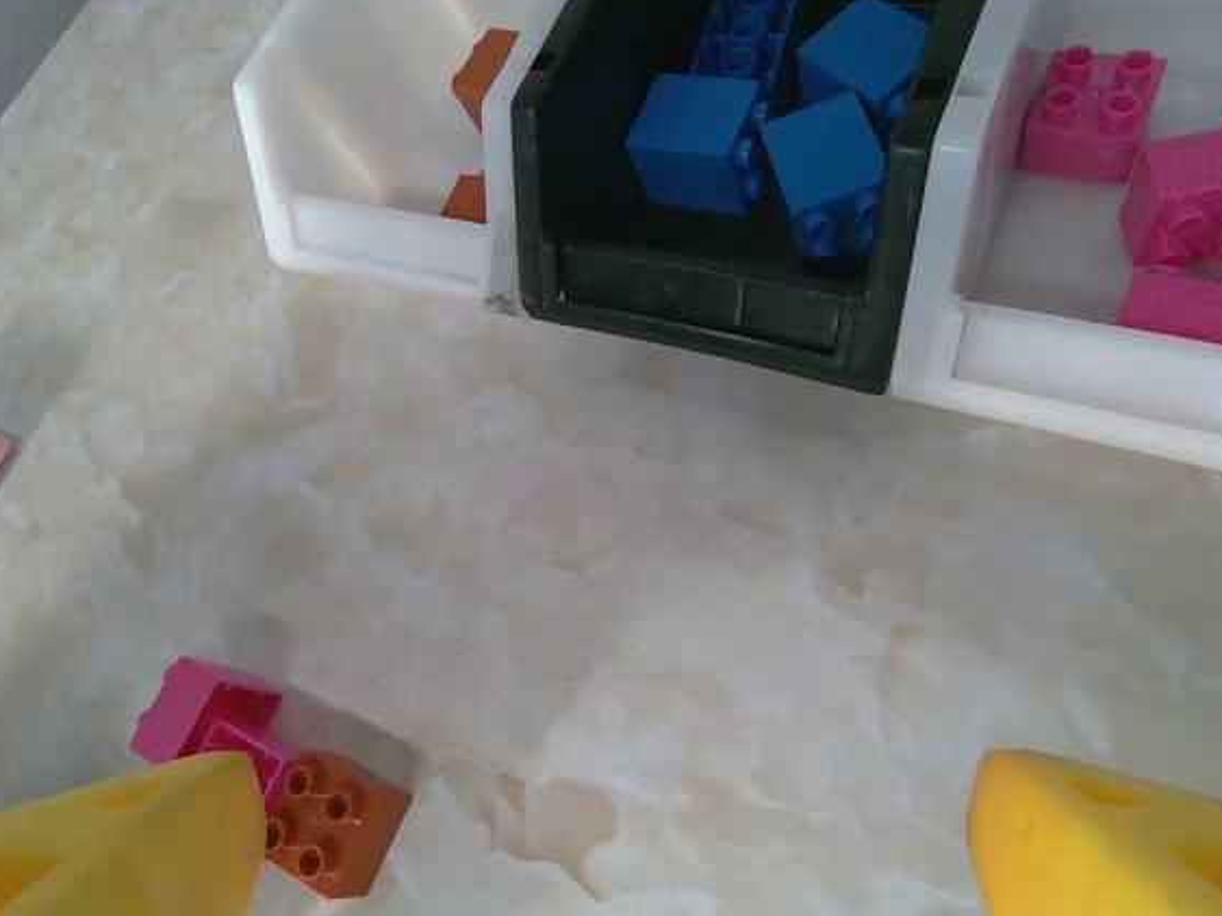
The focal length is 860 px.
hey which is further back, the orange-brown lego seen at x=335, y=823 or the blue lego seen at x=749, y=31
Of the orange-brown lego seen at x=335, y=823 and the blue lego seen at x=749, y=31, the one with the larger depth is the blue lego.
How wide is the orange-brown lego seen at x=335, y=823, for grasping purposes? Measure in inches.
Edge to edge, the orange-brown lego seen at x=335, y=823 spans 1.4 in.
